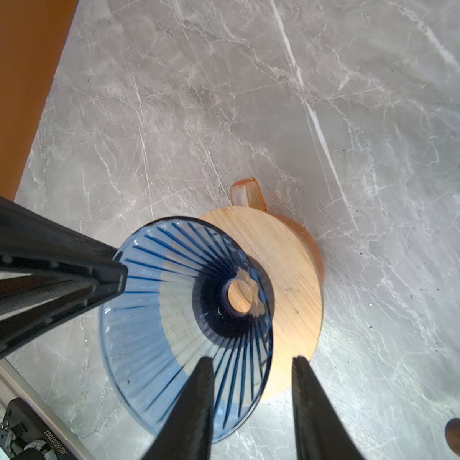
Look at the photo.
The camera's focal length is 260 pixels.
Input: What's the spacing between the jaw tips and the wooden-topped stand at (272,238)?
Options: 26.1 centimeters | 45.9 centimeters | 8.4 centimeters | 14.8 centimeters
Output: 8.4 centimeters
